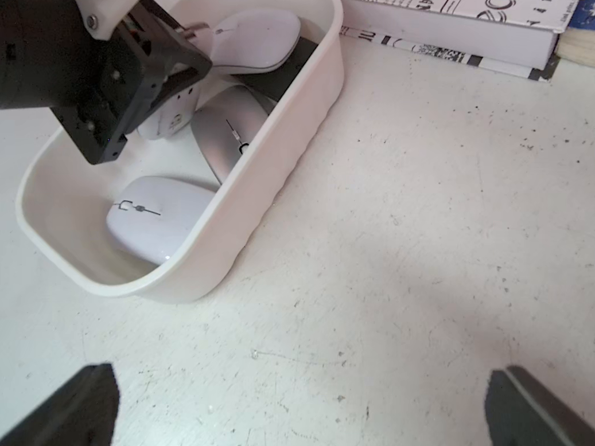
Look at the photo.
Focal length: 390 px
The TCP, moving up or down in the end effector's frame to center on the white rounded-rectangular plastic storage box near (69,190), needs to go 6.2 cm down.
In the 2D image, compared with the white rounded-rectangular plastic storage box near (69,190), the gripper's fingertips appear lower.
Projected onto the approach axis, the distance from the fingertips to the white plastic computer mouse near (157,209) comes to 17.5 cm.
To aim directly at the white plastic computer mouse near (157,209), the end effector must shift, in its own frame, down.
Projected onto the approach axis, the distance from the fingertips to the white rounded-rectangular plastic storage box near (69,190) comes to 20.1 cm.
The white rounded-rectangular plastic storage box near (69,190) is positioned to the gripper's left.
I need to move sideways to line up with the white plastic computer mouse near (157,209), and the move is 11.2 cm to the left.
